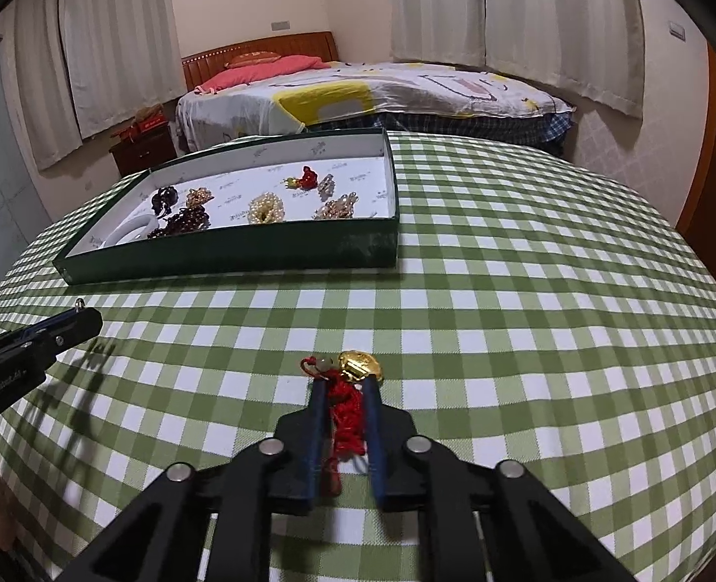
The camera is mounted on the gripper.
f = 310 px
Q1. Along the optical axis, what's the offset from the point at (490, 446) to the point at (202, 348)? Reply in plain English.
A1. Taking the point at (490, 446) as the reference, the point at (202, 348) is farther away by 4.5 cm.

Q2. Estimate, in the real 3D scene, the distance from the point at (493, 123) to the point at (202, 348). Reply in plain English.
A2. distance from the point at (493, 123) to the point at (202, 348) is roughly 102.7 cm

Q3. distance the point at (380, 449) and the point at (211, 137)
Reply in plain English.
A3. The straight-line distance between the point at (380, 449) and the point at (211, 137) is 126.8 cm.

